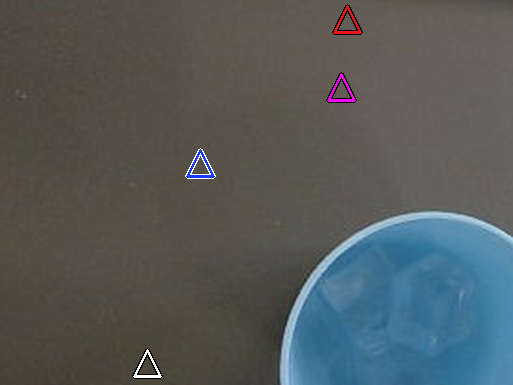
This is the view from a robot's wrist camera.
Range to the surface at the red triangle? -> Roughly 301mm.
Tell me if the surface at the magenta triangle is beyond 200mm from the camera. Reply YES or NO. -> YES.
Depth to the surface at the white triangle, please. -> Roughly 296mm.
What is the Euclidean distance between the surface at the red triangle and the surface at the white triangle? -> Roughly 135mm.
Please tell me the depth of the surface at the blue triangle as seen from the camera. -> Roughly 298mm.
